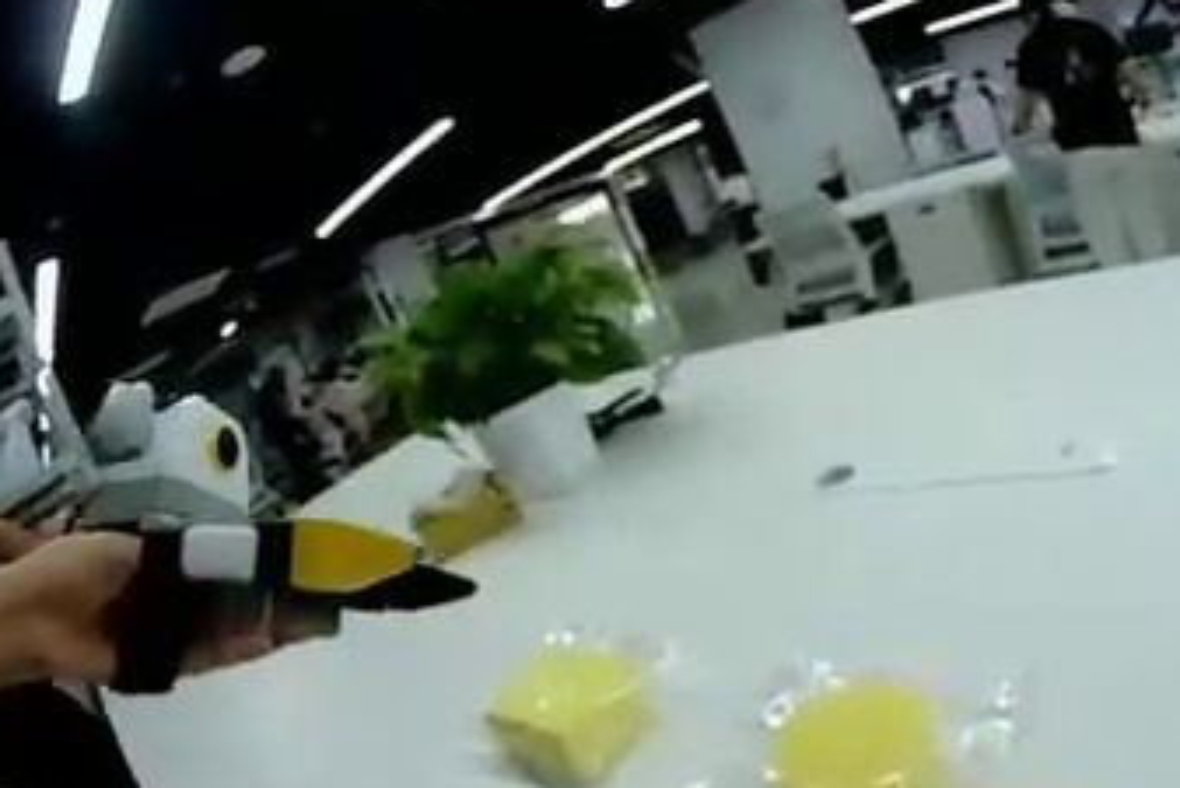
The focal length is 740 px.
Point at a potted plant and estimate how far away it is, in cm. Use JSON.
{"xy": [488, 358], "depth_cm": 85.0}
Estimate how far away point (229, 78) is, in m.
2.844
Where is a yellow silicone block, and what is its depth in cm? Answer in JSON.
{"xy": [863, 772], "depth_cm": 27.8}
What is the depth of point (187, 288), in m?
4.731
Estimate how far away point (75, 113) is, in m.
2.254
